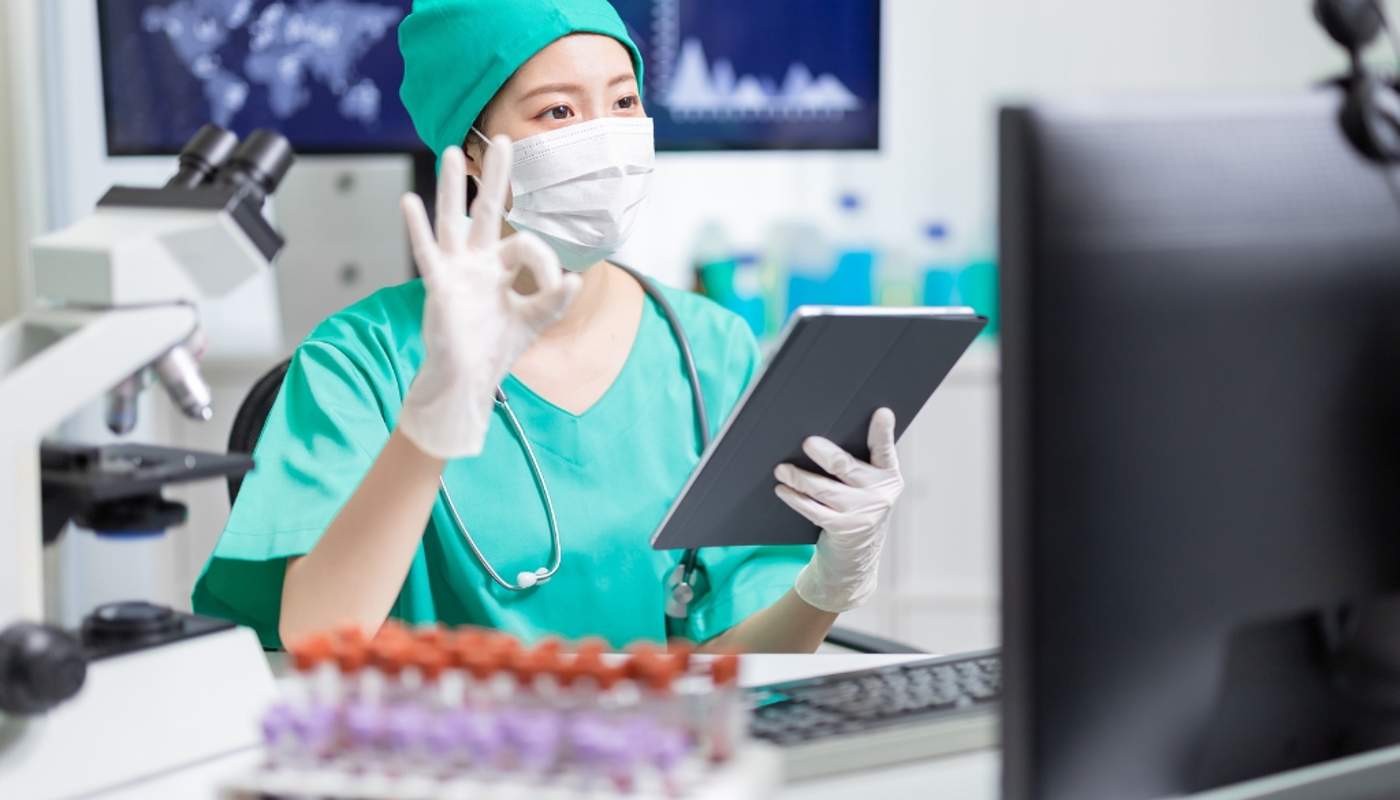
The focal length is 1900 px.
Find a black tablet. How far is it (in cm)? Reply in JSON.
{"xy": [814, 404], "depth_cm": 138.1}
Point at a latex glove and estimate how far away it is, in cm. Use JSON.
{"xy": [472, 304], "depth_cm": 122.8}
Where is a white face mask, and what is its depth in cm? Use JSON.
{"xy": [583, 186], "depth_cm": 162.2}
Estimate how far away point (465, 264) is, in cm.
123.2
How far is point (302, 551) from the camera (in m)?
1.395
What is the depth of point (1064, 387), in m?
0.954
